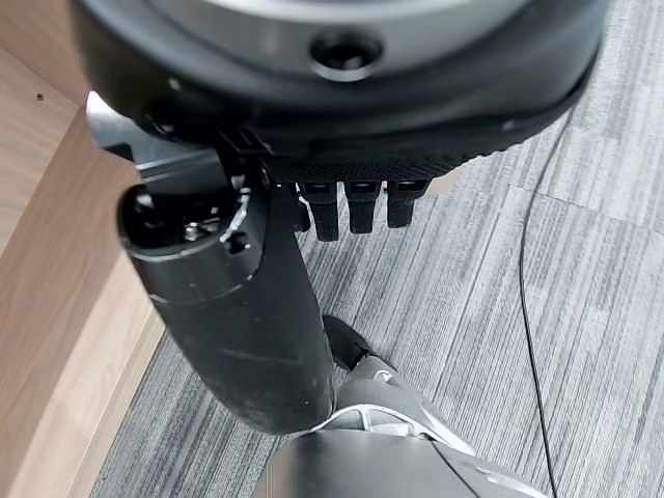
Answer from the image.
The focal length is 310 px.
1. Range to the spot at pixel (423, 188) in cm?
Approximately 9.8 cm.
2. What's the depth of the spot at pixel (321, 156) in this frame in cm?
Approximately 6.0 cm.
3. Say whether the spot at pixel (254, 61) is located less than 9 cm from the camera that shot this.
Yep.
4. what is distance of the spot at pixel (295, 254) to the camera
I need it in cm.
Approximately 7.4 cm.
5. Could you estimate how far the spot at pixel (242, 441) is from the camera in cm?
Approximately 46.0 cm.
6. distance from the spot at pixel (254, 61) to the spot at pixel (321, 156) in cm?
Approximately 2.2 cm.
7. Say the depth of the spot at pixel (28, 444). I need it in cm.
Approximately 25.2 cm.
